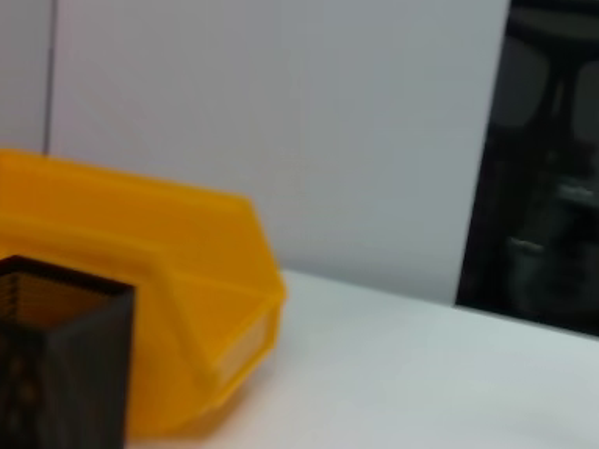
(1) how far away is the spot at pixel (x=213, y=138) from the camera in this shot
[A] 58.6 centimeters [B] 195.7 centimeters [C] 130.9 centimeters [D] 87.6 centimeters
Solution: D
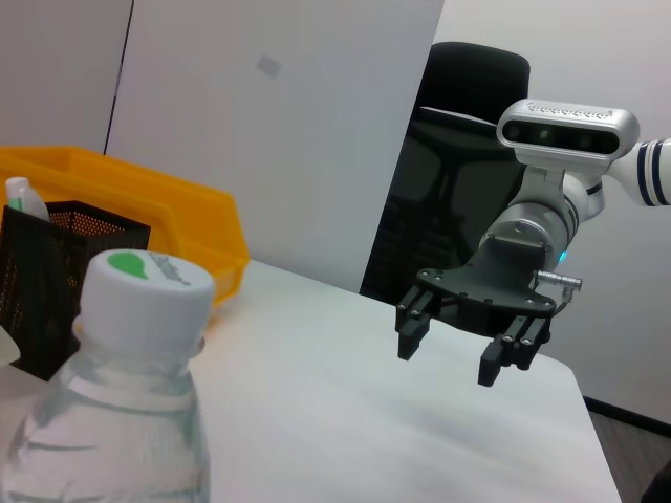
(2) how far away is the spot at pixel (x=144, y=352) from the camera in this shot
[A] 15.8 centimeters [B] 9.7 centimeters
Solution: A
